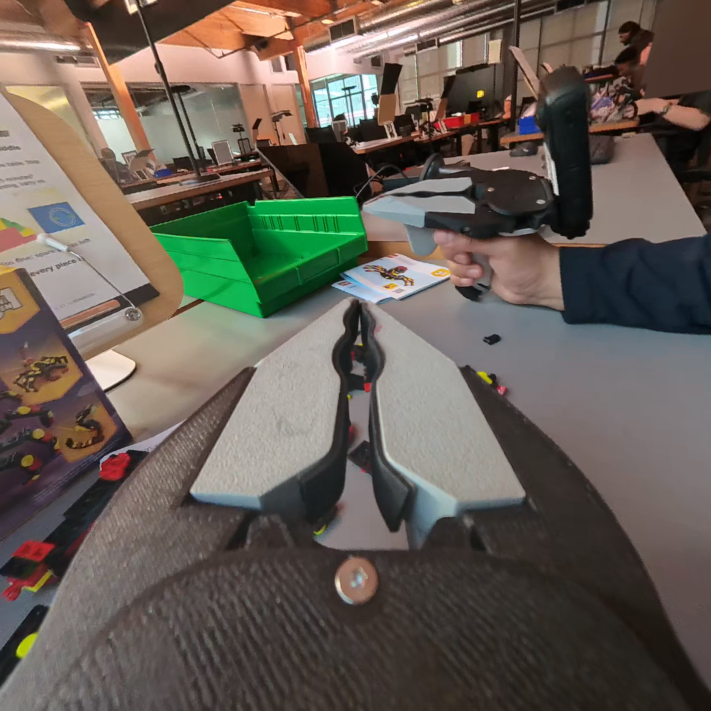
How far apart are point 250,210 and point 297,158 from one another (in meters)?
0.294

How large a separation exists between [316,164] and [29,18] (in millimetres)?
7237

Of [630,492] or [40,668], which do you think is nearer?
[40,668]

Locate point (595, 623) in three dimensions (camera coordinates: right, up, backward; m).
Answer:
(0.031, -0.035, -0.048)

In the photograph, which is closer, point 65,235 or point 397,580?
point 397,580

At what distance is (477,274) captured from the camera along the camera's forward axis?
1.119 ft

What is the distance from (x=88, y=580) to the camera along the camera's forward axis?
56mm

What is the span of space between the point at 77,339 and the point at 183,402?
0.091m

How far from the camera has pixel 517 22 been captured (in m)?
2.935

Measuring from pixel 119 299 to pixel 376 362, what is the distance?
1.022 ft

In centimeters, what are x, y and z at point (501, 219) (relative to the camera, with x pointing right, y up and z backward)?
(11.7, 11.1, -27.4)

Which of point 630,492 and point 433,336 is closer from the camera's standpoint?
point 630,492

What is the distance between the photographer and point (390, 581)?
0.170ft

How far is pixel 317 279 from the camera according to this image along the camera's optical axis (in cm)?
46.9

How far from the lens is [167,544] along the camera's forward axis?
0.060m

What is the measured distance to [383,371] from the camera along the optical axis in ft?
0.316

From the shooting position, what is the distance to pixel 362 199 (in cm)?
91.1
